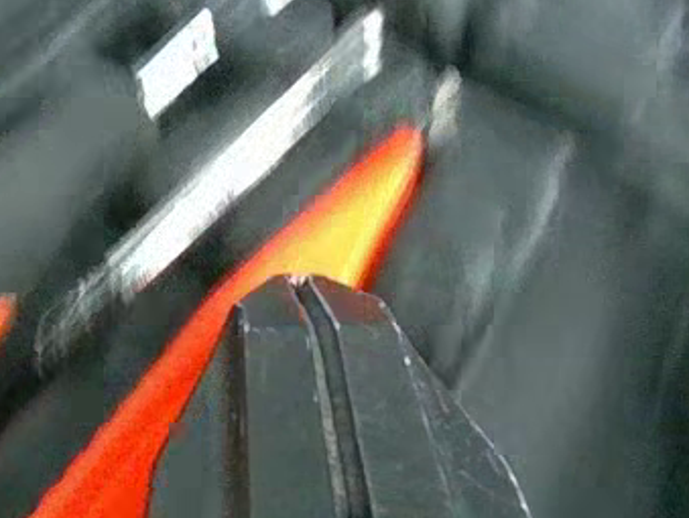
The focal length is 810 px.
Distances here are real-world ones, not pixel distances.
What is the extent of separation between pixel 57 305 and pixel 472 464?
0.062 metres

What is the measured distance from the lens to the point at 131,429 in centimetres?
9.2

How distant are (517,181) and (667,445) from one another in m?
0.045

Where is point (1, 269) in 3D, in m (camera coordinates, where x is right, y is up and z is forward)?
(-0.044, -0.001, 0.097)

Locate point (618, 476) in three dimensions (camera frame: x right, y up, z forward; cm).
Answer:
(3.8, -3.0, 11.7)

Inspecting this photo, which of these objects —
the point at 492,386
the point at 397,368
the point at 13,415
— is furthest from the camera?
the point at 492,386

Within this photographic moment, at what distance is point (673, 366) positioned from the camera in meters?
0.127

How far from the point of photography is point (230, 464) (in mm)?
63

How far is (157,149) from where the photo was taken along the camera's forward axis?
11.9 cm

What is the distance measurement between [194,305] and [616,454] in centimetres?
6.3

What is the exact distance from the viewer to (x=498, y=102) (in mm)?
149

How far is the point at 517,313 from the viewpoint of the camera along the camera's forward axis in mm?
127

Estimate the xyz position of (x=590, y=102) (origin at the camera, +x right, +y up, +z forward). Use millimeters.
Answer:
(43, 28, 150)

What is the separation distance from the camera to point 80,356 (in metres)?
0.104

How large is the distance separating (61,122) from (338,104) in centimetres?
4.6

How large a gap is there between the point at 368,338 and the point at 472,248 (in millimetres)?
48

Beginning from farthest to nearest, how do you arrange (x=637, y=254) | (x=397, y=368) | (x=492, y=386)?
(x=637, y=254) > (x=492, y=386) > (x=397, y=368)

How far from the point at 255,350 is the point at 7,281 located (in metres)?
0.043

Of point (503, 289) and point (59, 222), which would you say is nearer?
point (59, 222)

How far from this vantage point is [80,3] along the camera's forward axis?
0.410ft

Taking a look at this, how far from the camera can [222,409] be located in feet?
0.230

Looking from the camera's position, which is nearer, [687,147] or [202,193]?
[202,193]

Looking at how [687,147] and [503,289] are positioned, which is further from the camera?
[687,147]
